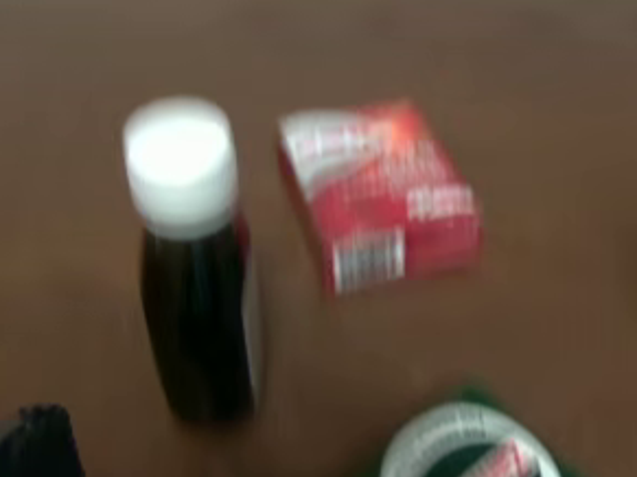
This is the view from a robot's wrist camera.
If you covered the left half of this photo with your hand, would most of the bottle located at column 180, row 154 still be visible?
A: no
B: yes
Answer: A
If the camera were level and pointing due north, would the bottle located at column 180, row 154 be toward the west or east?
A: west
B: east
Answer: A
